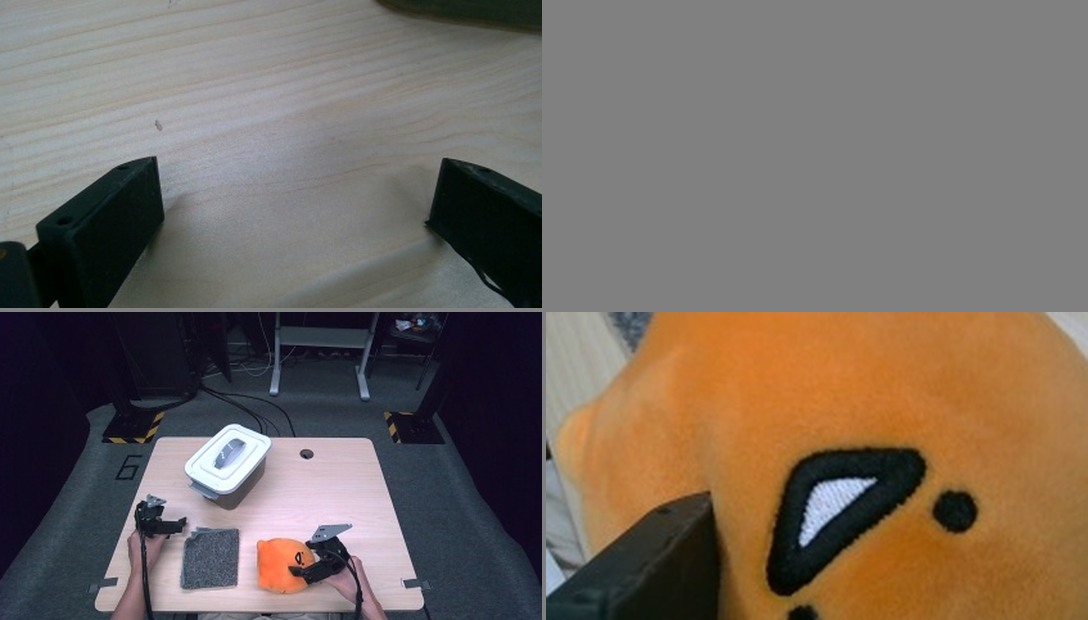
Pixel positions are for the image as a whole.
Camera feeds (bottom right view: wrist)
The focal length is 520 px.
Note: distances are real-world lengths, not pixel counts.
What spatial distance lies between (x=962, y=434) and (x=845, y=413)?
18mm

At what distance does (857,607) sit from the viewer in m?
0.07

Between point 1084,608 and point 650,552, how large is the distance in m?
0.06

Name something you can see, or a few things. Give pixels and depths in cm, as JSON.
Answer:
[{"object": "plush", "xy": [934, 592], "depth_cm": 7.1}]

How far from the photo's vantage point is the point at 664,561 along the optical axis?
7.1 cm

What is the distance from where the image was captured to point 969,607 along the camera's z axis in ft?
0.23

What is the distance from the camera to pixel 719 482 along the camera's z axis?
0.280 feet

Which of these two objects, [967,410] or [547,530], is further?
[547,530]

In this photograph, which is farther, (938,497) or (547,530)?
(547,530)

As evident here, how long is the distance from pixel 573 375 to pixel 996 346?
0.793 feet

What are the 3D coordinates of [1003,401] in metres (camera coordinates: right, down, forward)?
(0.029, -0.010, 0.077)

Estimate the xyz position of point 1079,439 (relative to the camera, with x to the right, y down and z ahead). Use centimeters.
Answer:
(4.1, -0.4, 7.7)

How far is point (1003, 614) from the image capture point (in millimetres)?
70

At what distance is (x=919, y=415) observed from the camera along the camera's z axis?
0.249 feet

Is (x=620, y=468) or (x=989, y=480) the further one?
(x=620, y=468)

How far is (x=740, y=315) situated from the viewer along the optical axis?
0.298 feet

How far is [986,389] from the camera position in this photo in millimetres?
78
